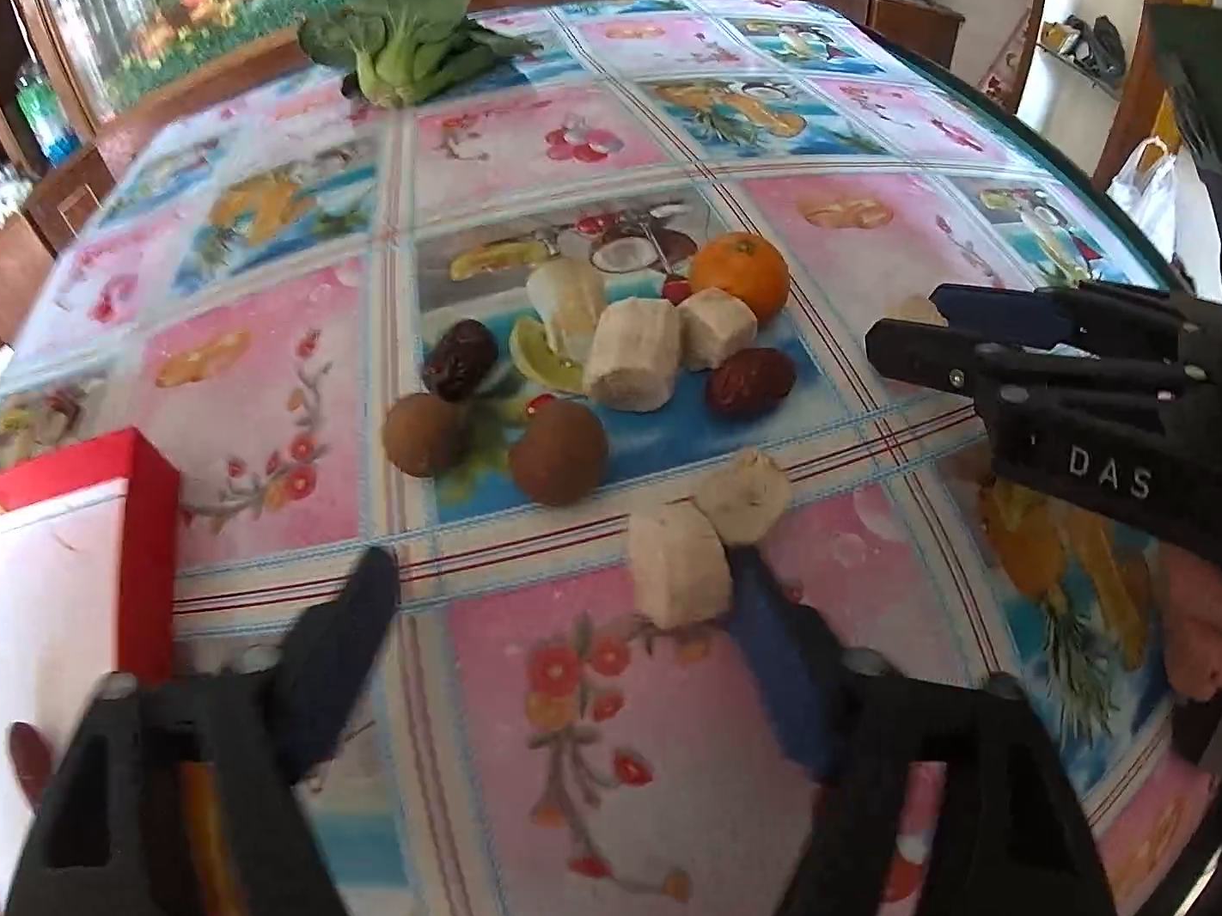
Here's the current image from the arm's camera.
Estimate the distance between the camera and the orange seen at (x=743, y=265). -> Around 0.144 meters
Edge to edge, how wide is the round brown fruit seen at (x=557, y=463)? -> Around 0.022 meters
Which of the round brown fruit seen at (x=557, y=463) or the leafy green vegetable seen at (x=404, y=33) is the shorter distance from the camera? -> The round brown fruit
